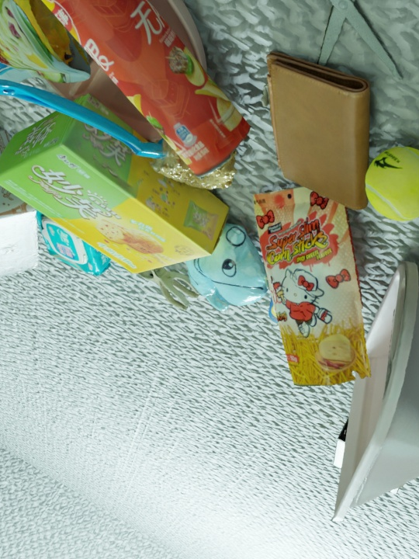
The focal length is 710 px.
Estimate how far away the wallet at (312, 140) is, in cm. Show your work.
Edge pixels: (271, 51), (364, 207)
True size ~ 16.4 cm
Size in pixels = sqrt((364 - 271)**2 + (207 - 51)**2) = 182 px
Distance from the camera = focal length * true size / size in pixels = 710 * 16.4 / 182 = 64.0 cm
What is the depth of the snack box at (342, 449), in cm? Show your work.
Edge pixels: (343, 426), (396, 495)
True size ~ 13.5 cm
Size in pixels = sqrt((396 - 343)**2 + (495 - 426)**2) = 87 px
Distance from the camera = focal length * true size / size in pixels = 710 * 13.5 / 87 = 110.2 cm
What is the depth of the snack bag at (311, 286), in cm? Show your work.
Edge pixels: (295, 187), (332, 385)
True size ~ 21.1 cm
Size in pixels = sqrt((332 - 295)**2 + (385 - 187)**2) = 201 px
Distance from the camera = focal length * true size / size in pixels = 710 * 21.1 / 201 = 74.5 cm
